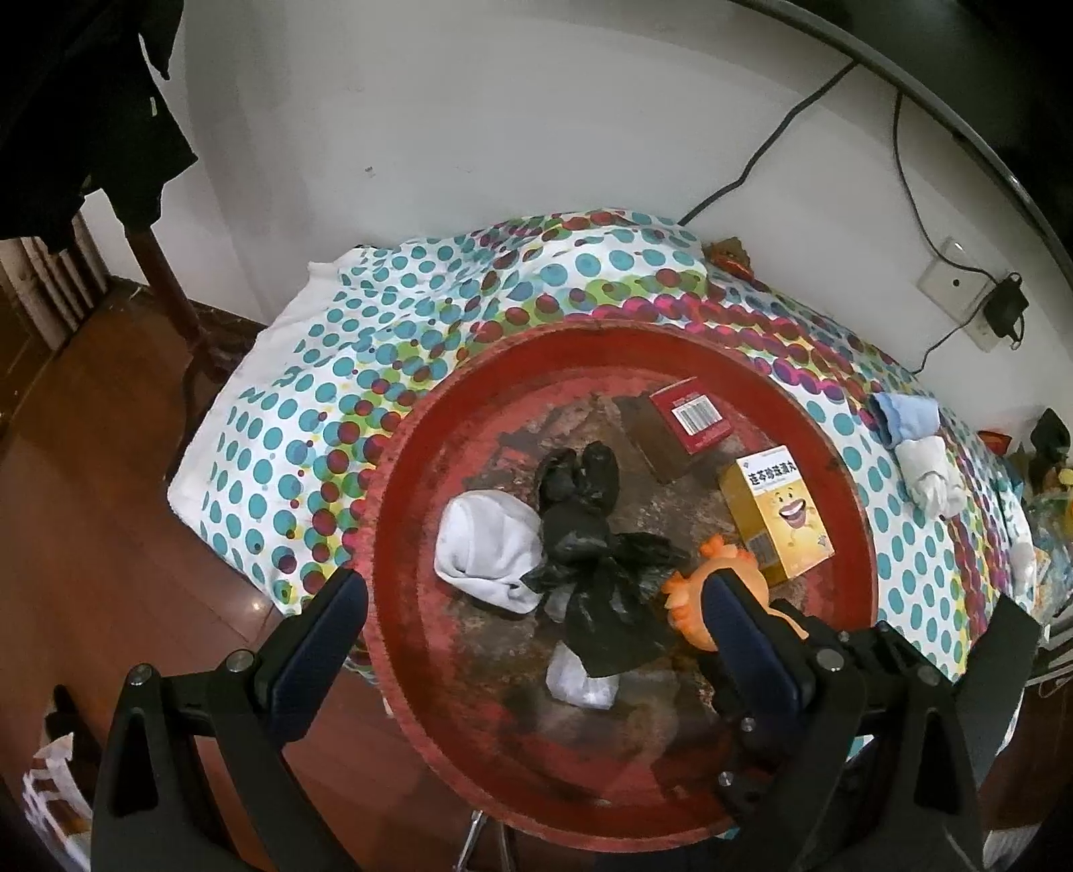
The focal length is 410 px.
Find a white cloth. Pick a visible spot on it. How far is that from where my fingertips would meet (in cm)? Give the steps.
Where the fingertips would meet: at (533, 563), depth ≈ 13.1 cm
White cloth: at (489, 534), depth ≈ 18.7 cm
Forward = object depth − fingertip depth = 18.7 − 13.1 = 5.6 cm
Right of the fingertips ≈ -2.0 cm
Down from the fingertips ≈ 0.2 cm
Total distance = √(forward² + right² + down²) = √(5.6² + (-2.0)² + 0.2²) = 5.9 cm
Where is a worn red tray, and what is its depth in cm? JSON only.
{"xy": [628, 776], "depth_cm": 17.2}
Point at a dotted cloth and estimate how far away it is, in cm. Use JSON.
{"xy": [300, 443], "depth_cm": 35.7}
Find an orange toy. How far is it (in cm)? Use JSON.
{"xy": [683, 591], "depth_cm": 18.6}
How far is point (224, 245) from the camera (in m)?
0.709
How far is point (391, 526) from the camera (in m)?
0.208
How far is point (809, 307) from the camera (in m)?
0.412
